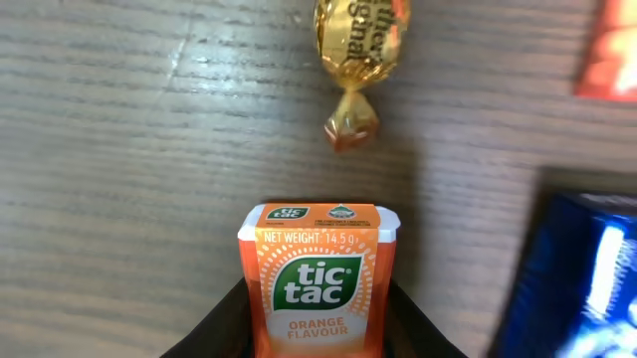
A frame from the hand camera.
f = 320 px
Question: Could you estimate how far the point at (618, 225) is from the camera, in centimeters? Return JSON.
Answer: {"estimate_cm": 7.5}

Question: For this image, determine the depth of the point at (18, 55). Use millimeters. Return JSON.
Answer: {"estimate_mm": 87}

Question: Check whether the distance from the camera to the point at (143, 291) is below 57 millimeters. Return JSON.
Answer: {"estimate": false}

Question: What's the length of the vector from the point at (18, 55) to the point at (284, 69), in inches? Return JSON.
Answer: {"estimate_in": 2.8}

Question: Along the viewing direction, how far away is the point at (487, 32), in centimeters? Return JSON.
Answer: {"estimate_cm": 8.3}

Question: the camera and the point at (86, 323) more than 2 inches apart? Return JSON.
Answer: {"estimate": true}

